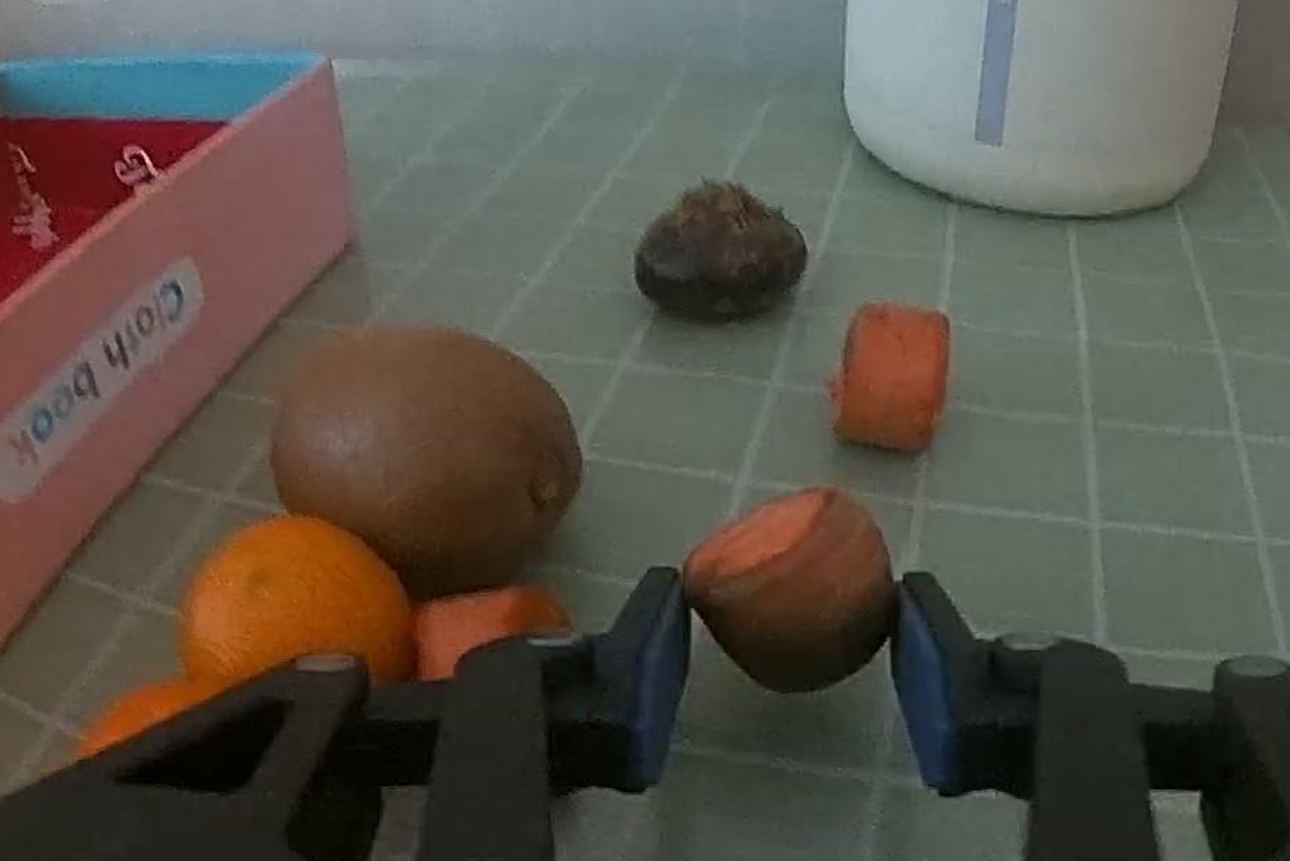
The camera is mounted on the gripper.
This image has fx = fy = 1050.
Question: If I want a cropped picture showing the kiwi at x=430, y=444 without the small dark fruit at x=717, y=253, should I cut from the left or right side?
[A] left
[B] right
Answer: B

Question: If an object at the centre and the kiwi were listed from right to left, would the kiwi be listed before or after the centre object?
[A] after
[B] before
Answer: A

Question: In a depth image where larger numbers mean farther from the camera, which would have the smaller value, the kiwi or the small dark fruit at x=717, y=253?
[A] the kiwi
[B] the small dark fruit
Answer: A

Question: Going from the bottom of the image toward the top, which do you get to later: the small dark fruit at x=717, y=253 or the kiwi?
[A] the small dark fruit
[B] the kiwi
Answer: A

